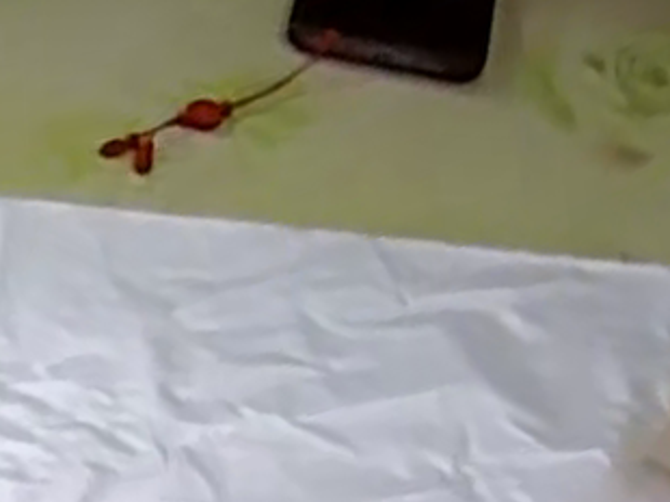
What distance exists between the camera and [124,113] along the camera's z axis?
56.8 centimetres

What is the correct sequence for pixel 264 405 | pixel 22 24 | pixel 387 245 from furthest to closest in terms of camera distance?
pixel 22 24, pixel 387 245, pixel 264 405

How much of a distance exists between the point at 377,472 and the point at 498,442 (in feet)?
0.134

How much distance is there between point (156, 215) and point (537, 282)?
0.431ft

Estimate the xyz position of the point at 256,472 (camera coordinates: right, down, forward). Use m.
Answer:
(-0.023, 0.066, 0.463)

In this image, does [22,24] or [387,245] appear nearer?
[387,245]

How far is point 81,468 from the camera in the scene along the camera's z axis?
0.452 metres

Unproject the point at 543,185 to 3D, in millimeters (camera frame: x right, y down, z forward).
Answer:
(74, -23, 572)

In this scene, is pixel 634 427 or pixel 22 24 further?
pixel 22 24

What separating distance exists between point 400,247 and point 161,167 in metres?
0.091

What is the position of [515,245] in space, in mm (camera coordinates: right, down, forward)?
(62, -2, 553)

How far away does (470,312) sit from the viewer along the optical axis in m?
0.523

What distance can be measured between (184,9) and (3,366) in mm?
199

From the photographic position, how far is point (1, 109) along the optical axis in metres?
0.559

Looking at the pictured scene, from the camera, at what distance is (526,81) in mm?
606

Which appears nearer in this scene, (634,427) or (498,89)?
(634,427)

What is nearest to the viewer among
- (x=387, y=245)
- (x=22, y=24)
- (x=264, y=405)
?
(x=264, y=405)

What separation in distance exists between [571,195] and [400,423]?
12.8 cm

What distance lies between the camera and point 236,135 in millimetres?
568

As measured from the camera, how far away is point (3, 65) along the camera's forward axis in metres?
0.579

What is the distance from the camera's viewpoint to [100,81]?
0.578 metres

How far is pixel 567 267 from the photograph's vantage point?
544mm

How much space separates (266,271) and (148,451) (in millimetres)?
83
